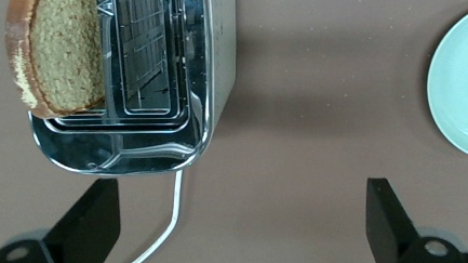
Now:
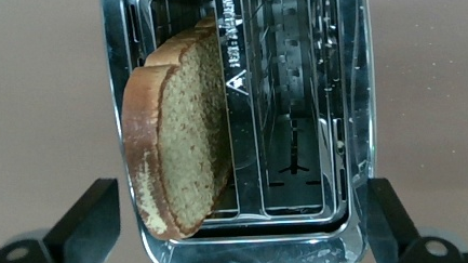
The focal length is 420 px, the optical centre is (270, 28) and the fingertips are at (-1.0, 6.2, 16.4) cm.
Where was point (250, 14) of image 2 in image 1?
out of view
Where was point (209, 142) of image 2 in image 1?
[89, 56]
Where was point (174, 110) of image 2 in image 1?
[50, 18]
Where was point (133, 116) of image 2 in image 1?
[13, 15]
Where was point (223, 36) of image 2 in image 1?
out of view
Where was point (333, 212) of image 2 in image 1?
[177, 113]
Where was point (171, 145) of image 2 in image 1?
[45, 42]
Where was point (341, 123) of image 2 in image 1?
[182, 42]
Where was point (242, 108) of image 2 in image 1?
[109, 26]
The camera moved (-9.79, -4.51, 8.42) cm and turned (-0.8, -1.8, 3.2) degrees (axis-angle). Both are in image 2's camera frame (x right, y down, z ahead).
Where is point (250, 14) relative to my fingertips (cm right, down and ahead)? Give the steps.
Same point in image 1: out of view, so can't triangulate
Depth ≈ 23.9 cm
Right of the camera = (x − centre x) × depth / focal length = (250 − 270) × 23.9 / 420 = -1.1 cm
Down from the camera = (y − centre y) × depth / focal length = (14 − 28) × 23.9 / 420 = -0.8 cm
Offset = (right, down, depth) − fingertips = (-1.1, -0.8, 23.9) − (-1.0, 6.2, 16.4) = (-0.1, -7.0, 7.5) cm
Would closing now pinch that exact spot? no
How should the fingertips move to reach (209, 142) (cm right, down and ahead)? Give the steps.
Same point in image 1: (89, 56)
Lens distortion: small
Without the rotation = (89, 56) rotated by (0.8, 1.8, -3.2) degrees = (106, 59)
Disparity in x = 106 − 209 = -103 px
Pixels from centre = 106 − 270 = -164 px
Depth = (focal length × move right − pixels from centre × move ahead) / disparity = (420 × (-9.79) − (-164) × 8.42) / (-103) = (-4111.8 − (-1380.88)) / (-103) = -2730.92 / (-103) = 26.5 cm
Right of the camera = (x − centre x) × depth / focal length = (209 − 270) × 26.5 / 420 = -3.8 cm
Down from the camera = (y − centre y) × depth / focal length = (142 − 28) × 26.5 / 420 = 7.2 cm
Offset = (right, down, depth) − fingertips = (-3.8, 7.2, 26.5) − (-1.0, 6.2, 16.4) = (-2.8, 1.0, 10.1) cm
Would closing now pinch that exact spot? no
